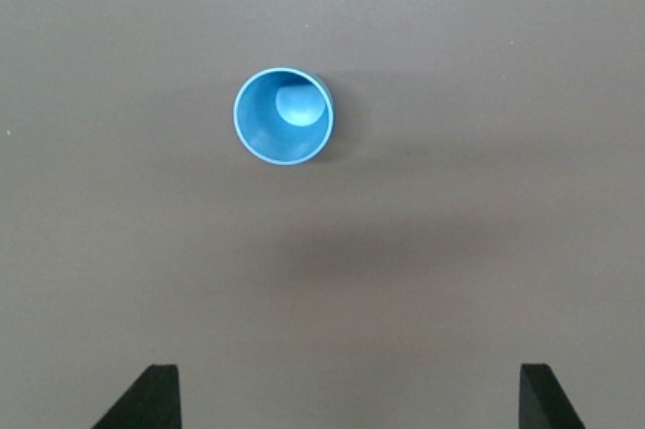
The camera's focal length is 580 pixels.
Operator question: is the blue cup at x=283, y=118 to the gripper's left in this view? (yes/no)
yes
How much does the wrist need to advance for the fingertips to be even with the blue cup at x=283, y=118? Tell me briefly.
397 mm ahead.
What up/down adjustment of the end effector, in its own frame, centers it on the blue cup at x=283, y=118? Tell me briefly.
Just 67 mm up.
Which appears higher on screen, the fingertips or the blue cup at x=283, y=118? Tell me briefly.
In the photo, the blue cup at x=283, y=118 appears higher than the fingertips.
